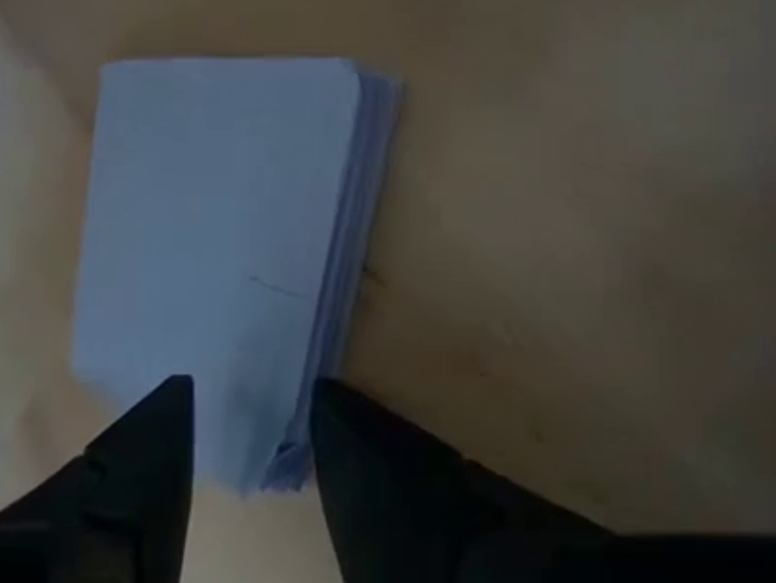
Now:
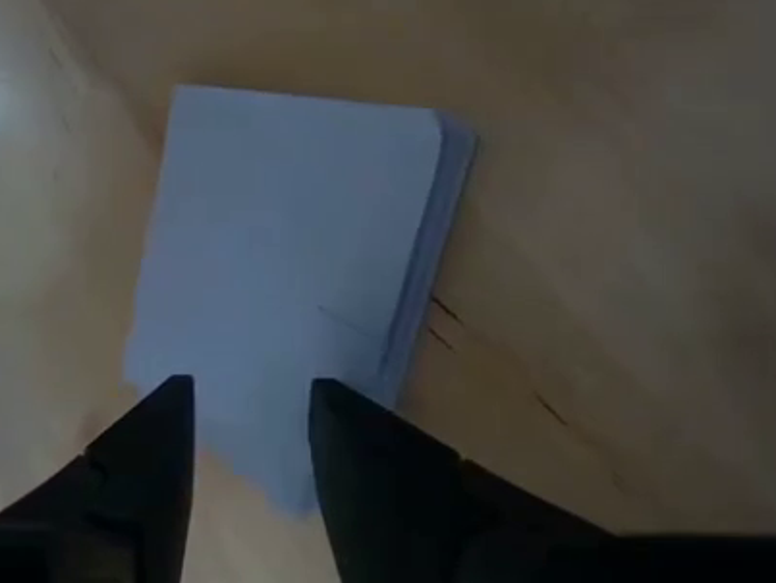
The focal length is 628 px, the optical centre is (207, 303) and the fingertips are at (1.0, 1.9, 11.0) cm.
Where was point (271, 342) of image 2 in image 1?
[203, 319]
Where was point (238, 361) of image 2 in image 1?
[181, 340]
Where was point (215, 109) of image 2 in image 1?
[142, 85]
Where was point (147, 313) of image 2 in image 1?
[84, 299]
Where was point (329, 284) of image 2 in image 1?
[261, 255]
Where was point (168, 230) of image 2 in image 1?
[101, 214]
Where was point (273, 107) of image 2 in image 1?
[198, 78]
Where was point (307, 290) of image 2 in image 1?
[241, 263]
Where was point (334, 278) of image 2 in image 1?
[262, 249]
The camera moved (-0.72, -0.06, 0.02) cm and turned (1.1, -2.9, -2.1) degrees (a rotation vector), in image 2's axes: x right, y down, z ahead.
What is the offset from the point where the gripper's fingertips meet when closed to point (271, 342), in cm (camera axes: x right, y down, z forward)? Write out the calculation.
Same point in image 1: (203, 319)
Lens distortion: small
Corrected for the turn = (203, 319) rotated by (-1.1, 2.9, 2.1) degrees = (234, 332)
Parallax in x = 234 − 271 = -37 px
Pixels from centre = 234 − 207 = 27 px
Depth = (focal length × move right − pixels from centre × move ahead) / parallax = (628 × (-0.72) − 27 × 0.02) / (-37) = (-452.16 − 0.54) / (-37) = -452.7 / (-37) = 12.2 cm
Right of the camera = (x − centre x) × depth / focal length = (271 − 207) × 12.2 / 628 = 1.2 cm
Down from the camera = (y − centre y) × depth / focal length = (342 − 303) × 12.2 / 628 = 0.8 cm
From the fingertips = (right, down, depth) − fingertips = (1.2, 0.8, 12.2) − (1.0, 1.9, 11.0) = (0.2, -1.1, 1.2) cm
Between the fingers? no
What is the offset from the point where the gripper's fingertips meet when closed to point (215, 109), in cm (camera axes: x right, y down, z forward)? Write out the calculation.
Same point in image 1: (142, 85)
Lens distortion: small
Corrected for the turn = (142, 85) rotated by (-1.1, 2.9, 2.1) degrees = (182, 98)
Parallax in x = 182 − 215 = -33 px
Pixels from centre = 182 − 207 = -25 px
Depth = (focal length × move right − pixels from centre × move ahead) / parallax = (628 × (-0.72) − (-25) × 0.02) / (-33) = (-452.16 − (-0.5)) / (-33) = -451.66 / (-33) = 13.7 cm
Right of the camera = (x − centre x) × depth / focal length = (215 − 207) × 13.7 / 628 = 0.2 cm
Down from the camera = (y − centre y) × depth / focal length = (109 − 303) × 13.7 / 628 = -4.2 cm
From the fingertips = (right, down, depth) − fingertips = (0.2, -4.2, 13.7) − (1.0, 1.9, 11.0) = (-0.8, -6.1, 2.7) cm
Between the fingers? no
